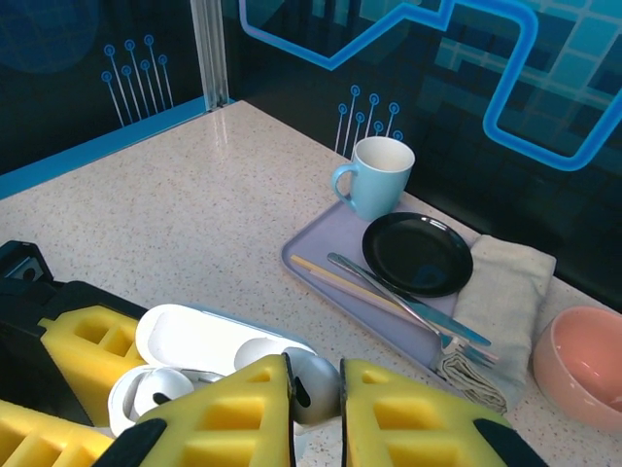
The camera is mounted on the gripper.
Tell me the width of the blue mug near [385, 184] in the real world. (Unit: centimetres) 11.7 centimetres
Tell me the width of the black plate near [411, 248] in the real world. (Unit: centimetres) 14.8 centimetres
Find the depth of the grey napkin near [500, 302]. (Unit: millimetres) 465 millimetres
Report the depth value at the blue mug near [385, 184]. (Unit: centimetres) 50.8 centimetres
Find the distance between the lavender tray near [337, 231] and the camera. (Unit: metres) 0.555 metres
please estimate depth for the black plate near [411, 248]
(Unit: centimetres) 53.1 centimetres
